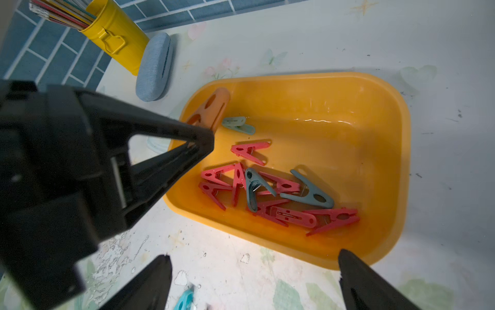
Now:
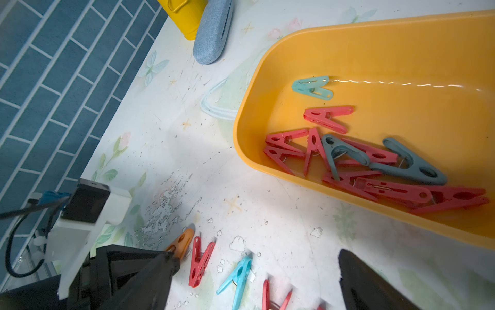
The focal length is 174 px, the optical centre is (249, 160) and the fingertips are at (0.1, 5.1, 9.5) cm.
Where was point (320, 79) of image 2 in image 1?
[239, 119]
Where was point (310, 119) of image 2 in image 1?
[236, 154]
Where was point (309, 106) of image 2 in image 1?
[237, 140]
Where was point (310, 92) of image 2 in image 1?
[236, 128]
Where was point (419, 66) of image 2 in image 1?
[315, 107]
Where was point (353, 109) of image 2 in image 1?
[270, 143]
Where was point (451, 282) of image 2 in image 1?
[341, 289]
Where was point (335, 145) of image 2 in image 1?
[252, 180]
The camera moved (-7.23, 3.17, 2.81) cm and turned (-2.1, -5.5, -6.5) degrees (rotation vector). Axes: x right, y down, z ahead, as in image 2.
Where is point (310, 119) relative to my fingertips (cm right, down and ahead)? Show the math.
Match in image 1: (236, 154)
Lens distortion: small
Without the rotation = (236, 154) rotated by (2.1, 5.5, 6.5) degrees = (254, 147)
Disparity in x = 254 - 310 = -56 px
Pixels from centre = 254 - 249 = 5 px
Depth = (focal length * move right - pixels from centre * move ahead) / disparity = (174 * (-7.23) - 5 * 2.81) / (-56) = (-1258.02 - 14.05) / (-56) = -1272.07 / (-56) = 22.7 cm
Right of the camera: about 8.0 cm
Down from the camera: about -5.0 cm
From the fingertips = (right, down, depth) - fingertips = (8.0, -5.0, 22.7) - (0.1, 5.1, 9.5) = (7.9, -10.1, 13.2) cm
Would closing now pinch that exact spot? no
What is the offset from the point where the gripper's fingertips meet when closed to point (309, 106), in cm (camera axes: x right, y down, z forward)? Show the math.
Match in image 1: (237, 140)
Lens distortion: small
Without the rotation = (237, 140) rotated by (2.1, 5.5, 6.5) degrees = (256, 133)
Disparity in x = 256 - 309 = -53 px
Pixels from centre = 256 - 249 = 7 px
Depth = (focal length * move right - pixels from centre * move ahead) / disparity = (174 * (-7.23) - 7 * 2.81) / (-53) = (-1258.02 - 19.67) / (-53) = -1277.69 / (-53) = 24.1 cm
Right of the camera: about 8.3 cm
Down from the camera: about -7.1 cm
From the fingertips = (right, down, depth) - fingertips = (8.3, -7.1, 24.1) - (0.1, 5.1, 9.5) = (8.2, -12.2, 14.6) cm
Would closing now pinch that exact spot? no
